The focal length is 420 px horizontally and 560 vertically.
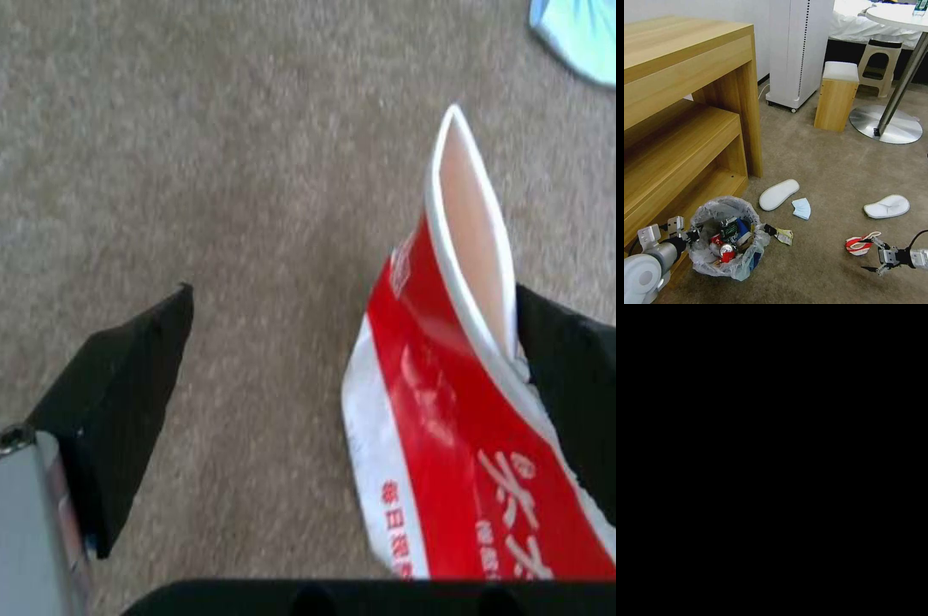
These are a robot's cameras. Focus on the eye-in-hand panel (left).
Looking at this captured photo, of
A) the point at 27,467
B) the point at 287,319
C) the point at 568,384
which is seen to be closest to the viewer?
the point at 27,467

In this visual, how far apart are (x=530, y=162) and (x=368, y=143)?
0.393ft

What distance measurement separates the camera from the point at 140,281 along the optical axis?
0.189 metres

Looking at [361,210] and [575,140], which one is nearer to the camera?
[361,210]

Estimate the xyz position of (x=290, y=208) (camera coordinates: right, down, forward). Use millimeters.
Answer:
(-10, -39, 219)

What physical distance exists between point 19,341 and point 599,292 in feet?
1.052

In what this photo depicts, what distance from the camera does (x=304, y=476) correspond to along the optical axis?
7.30 inches

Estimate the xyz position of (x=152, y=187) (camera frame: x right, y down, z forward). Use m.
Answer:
(-0.075, -0.043, 0.202)

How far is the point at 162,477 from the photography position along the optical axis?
171 millimetres

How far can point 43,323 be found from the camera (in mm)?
174

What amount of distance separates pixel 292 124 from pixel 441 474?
15.8cm

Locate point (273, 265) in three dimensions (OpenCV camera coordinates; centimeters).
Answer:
(-1.7, -1.6, 20.8)

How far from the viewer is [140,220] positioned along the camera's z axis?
0.645 ft

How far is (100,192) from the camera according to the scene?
19.5cm

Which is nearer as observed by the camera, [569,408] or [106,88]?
[569,408]

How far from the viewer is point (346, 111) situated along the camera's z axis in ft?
0.804

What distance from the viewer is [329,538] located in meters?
0.182

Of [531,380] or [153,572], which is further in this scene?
[153,572]

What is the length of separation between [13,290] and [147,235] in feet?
0.180

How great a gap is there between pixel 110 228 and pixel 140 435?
121 mm

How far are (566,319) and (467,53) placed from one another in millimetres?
232

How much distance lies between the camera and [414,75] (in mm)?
266

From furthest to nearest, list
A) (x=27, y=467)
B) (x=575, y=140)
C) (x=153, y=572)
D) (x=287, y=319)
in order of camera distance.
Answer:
(x=575, y=140) → (x=287, y=319) → (x=153, y=572) → (x=27, y=467)
